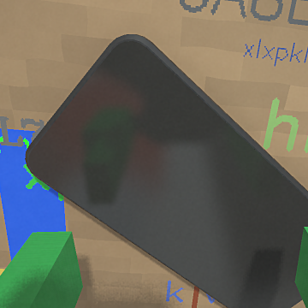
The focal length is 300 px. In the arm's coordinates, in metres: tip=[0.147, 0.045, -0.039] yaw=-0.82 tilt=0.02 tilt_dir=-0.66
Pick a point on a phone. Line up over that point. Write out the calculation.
Phone: pixel (178, 178)
Spot straight below the gripper: (186, 211)
Offset right in the image: about -0.003 m
Offset up in the image: about 0.015 m
Image right, in the arm's axes = (cos(yaw), sin(yaw)) = (cos(-0.82), sin(-0.82)) = (0.682, -0.731)
Image up, in the arm's axes = (-sin(yaw), cos(yaw)) = (0.731, 0.682)
Move = offset right * image right + offset up * image up = -0.003 * (0.682, -0.731) + 0.015 * (0.731, 0.682) = (0.009, 0.012) m
New position = tip + move = (0.147, 0.045) + (0.009, 0.012) = (0.156, 0.057) m
Length of the move = sqrt(0.009^2 + 0.012^2) = 0.015 m
Lined up to begin with (within 0.02 m)? 0.015 < 0.02, so yes
